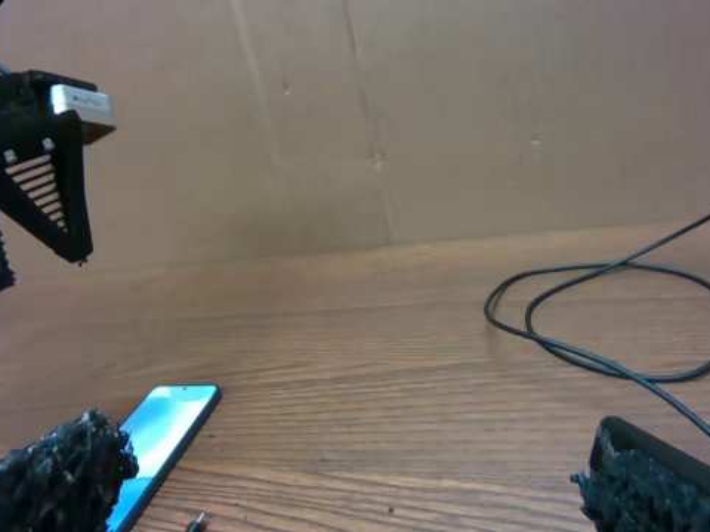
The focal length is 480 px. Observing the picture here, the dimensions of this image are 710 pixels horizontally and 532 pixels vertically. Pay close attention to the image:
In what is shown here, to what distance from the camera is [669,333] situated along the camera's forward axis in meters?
0.371

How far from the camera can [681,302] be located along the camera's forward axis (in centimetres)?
40.2

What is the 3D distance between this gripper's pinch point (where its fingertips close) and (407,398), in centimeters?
28.9

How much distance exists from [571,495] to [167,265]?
2.236ft

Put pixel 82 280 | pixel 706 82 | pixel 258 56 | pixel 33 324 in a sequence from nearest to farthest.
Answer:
1. pixel 706 82
2. pixel 258 56
3. pixel 33 324
4. pixel 82 280

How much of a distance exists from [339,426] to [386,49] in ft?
1.368

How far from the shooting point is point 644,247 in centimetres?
49.7

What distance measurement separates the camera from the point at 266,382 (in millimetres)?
435

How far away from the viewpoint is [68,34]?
0.652 m

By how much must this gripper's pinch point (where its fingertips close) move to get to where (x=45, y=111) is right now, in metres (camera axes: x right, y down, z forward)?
(-0.158, -0.113, 0.148)

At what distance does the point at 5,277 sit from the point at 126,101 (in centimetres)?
44.2

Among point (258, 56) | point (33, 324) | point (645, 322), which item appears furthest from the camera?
point (33, 324)

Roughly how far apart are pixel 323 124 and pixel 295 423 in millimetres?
381

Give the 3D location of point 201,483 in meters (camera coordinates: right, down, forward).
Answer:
(-0.109, 0.155, 0.342)

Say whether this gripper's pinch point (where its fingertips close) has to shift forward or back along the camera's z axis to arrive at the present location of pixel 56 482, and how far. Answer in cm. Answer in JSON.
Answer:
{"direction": "back", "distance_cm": 2.0}

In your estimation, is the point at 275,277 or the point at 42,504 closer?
the point at 42,504

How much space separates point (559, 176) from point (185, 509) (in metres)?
0.501

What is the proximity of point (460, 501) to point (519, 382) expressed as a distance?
113mm

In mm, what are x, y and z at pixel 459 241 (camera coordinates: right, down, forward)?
(134, -31, 616)

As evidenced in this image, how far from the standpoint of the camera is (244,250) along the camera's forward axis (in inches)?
28.70

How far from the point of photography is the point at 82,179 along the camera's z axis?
10.39 inches

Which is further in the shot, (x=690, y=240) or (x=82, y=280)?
(x=82, y=280)

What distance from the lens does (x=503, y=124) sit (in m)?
0.548

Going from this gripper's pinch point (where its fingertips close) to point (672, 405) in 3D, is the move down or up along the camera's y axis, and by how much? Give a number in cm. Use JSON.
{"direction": "down", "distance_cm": 5.7}

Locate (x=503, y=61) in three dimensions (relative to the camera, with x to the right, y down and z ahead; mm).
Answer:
(163, -224, 520)

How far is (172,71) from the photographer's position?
63.5cm
